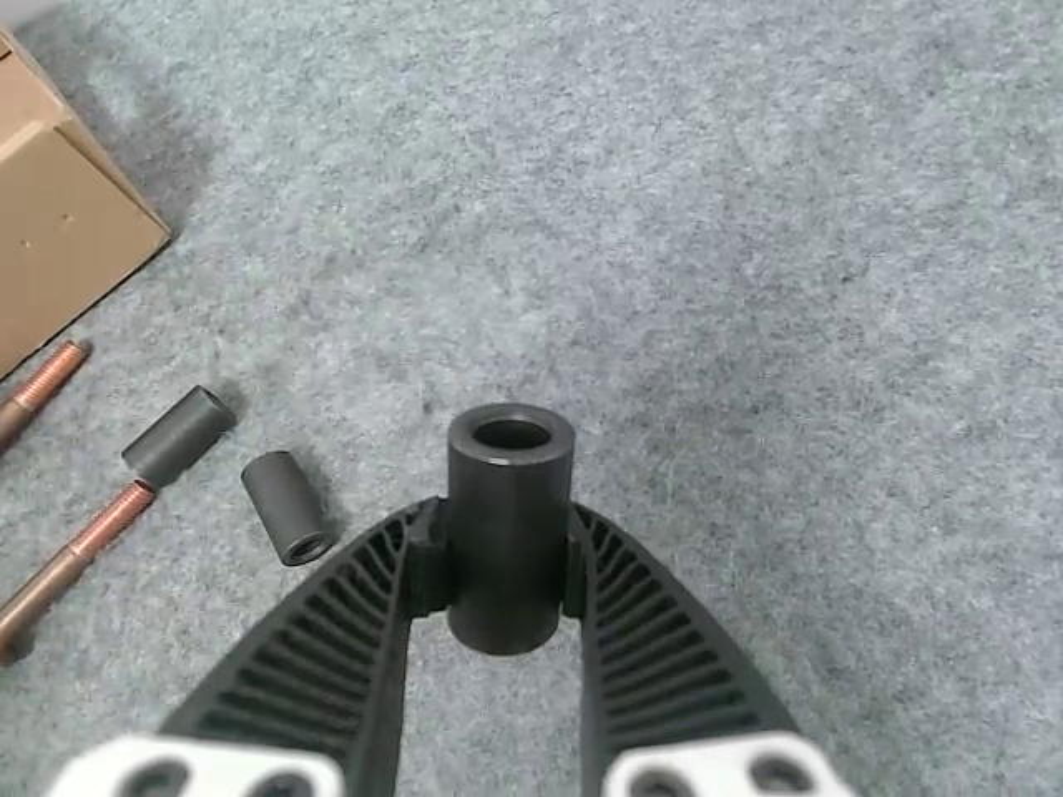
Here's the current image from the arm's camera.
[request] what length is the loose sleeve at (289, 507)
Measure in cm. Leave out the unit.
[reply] 3.7
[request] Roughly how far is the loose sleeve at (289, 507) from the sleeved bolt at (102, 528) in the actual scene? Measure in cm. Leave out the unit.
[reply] 7.1
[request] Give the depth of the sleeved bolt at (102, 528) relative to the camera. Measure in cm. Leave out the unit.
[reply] 25.2
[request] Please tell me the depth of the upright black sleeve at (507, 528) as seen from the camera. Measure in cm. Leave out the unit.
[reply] 11.5
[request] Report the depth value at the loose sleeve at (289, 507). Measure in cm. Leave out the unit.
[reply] 23.5
